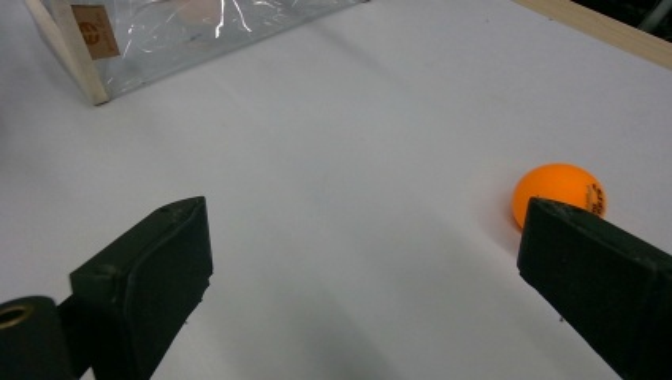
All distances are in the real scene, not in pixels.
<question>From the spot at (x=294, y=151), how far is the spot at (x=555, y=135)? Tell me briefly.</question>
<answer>Just about 0.172 metres.</answer>
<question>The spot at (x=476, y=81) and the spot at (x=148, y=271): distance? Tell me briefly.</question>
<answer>The distance is about 0.257 metres.</answer>
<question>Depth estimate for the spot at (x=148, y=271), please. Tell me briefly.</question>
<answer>The depth is 0.062 metres.</answer>
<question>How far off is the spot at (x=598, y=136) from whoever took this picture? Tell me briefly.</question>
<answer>Somewhere near 0.226 metres.</answer>
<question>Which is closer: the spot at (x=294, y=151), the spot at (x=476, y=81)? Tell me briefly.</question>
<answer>The spot at (x=294, y=151), by the look of it.</answer>
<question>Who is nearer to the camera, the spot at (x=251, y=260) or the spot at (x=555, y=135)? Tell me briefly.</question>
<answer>Pretty sure it's the spot at (x=251, y=260).</answer>
